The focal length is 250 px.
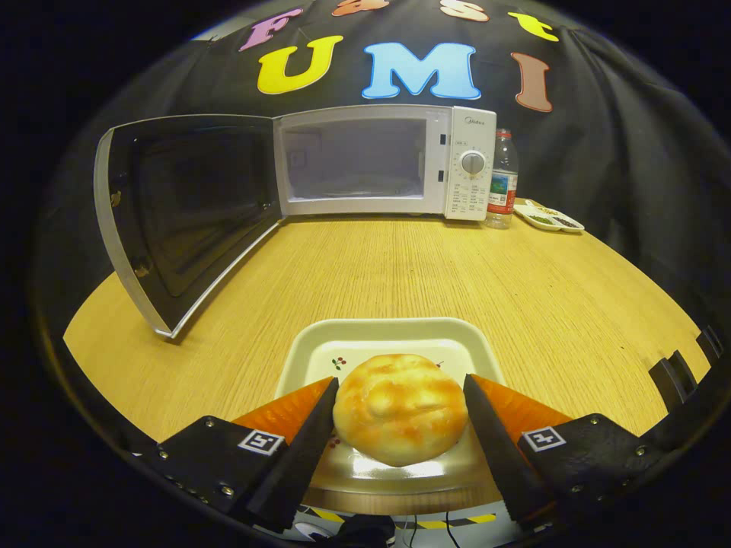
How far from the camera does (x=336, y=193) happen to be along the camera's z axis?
43.7 cm

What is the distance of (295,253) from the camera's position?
1.208 ft

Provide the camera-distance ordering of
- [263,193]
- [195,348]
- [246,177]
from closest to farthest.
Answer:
1. [195,348]
2. [246,177]
3. [263,193]

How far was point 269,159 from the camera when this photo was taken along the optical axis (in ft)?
1.238

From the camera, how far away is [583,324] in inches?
6.96

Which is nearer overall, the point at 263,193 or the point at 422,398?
the point at 422,398

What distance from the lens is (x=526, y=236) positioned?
0.378 metres

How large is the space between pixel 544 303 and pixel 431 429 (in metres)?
0.210

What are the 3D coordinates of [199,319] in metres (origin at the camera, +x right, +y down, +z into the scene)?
(-0.208, 0.059, 0.252)

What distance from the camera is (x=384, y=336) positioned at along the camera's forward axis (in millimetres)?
197

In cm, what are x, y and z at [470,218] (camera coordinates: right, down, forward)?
(18.2, -11.6, 40.4)

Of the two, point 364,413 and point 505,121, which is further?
point 505,121

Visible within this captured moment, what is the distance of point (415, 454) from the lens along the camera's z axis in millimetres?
88

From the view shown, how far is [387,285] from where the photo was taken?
0.271 meters

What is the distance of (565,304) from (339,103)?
80.0 cm

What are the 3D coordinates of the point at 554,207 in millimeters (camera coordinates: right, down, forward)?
(616, -269, 627)

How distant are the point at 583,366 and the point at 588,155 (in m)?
0.800

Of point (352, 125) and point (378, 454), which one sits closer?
point (378, 454)

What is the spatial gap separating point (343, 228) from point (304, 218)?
0.414 feet

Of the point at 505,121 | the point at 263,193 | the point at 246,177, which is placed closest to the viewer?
the point at 246,177

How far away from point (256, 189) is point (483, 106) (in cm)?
66.2

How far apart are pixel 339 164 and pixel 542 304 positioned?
1.291 ft

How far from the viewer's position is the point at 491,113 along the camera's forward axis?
0.277m
